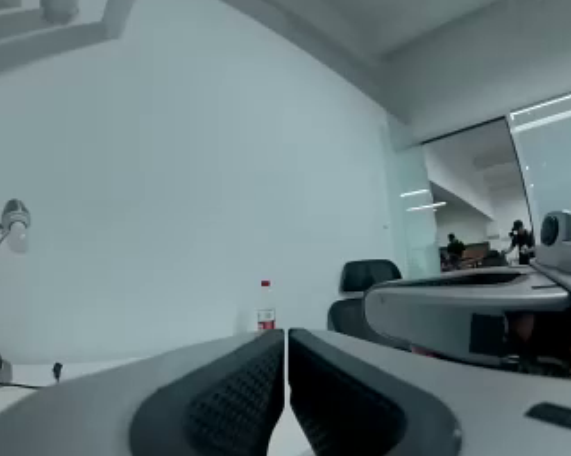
1. From the camera's point of view, is the spot at <246, 342> more than 5.6 centimetres away?
Yes.
2. Which one is more in the foreground, the spot at <392, 276> or the spot at <213, 238>?
The spot at <213, 238>.
3. i need the depth for the spot at <312, 192>
Roughly 136.5 centimetres.
4. Has the spot at <391, 258> got more than 80 centimetres of space between it and the camera?
Yes.
5. Depth reading at the spot at <117, 4>?
Roughly 62.8 centimetres.
6. What's the depth to the spot at <412, 306>?
Roughly 11.5 centimetres.
